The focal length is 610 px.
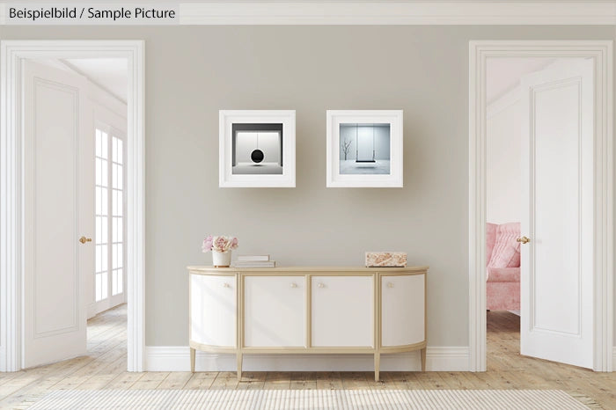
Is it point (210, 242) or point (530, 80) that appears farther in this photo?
point (530, 80)

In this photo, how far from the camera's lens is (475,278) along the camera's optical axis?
4.37m

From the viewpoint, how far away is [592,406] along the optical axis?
353cm

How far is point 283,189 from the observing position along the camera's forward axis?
4.41m

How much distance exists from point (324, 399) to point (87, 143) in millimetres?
4422

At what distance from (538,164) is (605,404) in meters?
1.95

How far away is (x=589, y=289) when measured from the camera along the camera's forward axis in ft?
14.6

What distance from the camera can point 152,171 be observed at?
14.5 feet

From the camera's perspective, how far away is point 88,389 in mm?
3924

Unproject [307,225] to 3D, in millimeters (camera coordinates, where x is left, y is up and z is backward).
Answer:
(3, -149, -4402)

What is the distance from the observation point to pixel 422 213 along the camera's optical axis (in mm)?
4414

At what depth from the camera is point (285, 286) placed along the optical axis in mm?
4039

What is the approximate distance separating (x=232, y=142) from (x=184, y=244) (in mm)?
825

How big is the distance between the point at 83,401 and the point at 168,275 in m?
1.06

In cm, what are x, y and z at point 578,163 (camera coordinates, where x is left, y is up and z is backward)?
(-202, 31, -456)

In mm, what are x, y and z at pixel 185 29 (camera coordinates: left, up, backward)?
(890, 1273, -4434)

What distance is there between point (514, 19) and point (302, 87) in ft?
5.27

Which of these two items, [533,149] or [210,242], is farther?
[533,149]

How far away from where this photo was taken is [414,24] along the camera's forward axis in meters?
4.43

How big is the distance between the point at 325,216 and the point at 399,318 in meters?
0.90
